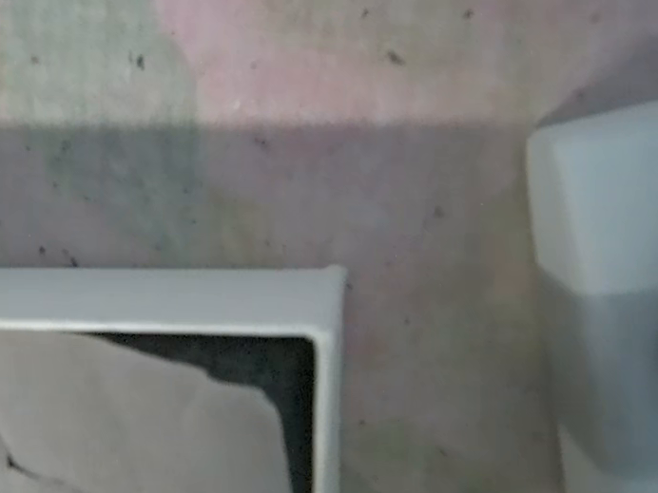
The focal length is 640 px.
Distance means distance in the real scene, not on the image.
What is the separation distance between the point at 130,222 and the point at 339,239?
0.112 ft

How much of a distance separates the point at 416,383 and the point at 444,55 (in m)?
0.044

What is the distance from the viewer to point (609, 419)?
7.9 cm

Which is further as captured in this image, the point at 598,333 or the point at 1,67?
the point at 1,67

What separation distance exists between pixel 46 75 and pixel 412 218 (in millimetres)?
62

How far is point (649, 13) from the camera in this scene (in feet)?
0.302

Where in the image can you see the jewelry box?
[70, 295]

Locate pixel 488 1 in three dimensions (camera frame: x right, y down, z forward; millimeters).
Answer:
(19, -29, 93)

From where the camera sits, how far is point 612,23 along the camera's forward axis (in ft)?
0.304

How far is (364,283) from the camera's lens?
0.330 ft

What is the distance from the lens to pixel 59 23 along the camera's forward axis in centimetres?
9.9

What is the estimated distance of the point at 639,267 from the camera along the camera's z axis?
7.6cm

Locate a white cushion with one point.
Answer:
[70,487]

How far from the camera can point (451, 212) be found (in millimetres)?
98

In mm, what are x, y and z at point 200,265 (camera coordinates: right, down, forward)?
(-21, 3, 103)

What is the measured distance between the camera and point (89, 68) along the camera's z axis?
9.9 centimetres
